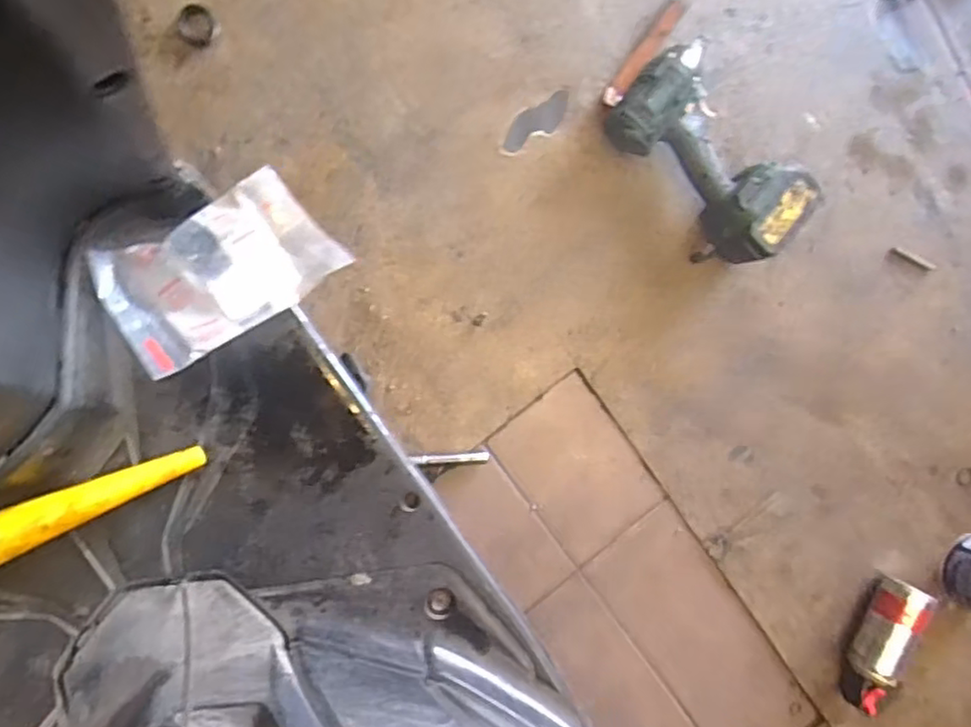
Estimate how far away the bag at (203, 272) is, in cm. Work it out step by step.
Edge pixels: (116, 327), (312, 217)
True size across the line of sight ~ 14.4 cm
Size in pixels = sqrt((312 - 116)**2 + (327 - 217)**2) = 225 px
Focal length ~ 670 px
Distance from the camera = focal length * true size / size in pixels = 670 * 14.4 / 225 = 42.9 cm
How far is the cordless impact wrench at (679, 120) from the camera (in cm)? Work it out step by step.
Edge pixels: (640, 71), (785, 245)
True size across the line of sight ~ 26.7 cm
Size in pixels = sqrt((785 - 640)**2 + (245 - 71)**2) = 226 px
Distance from the camera = focal length * true size / size in pixels = 670 * 26.7 / 226 = 79.2 cm
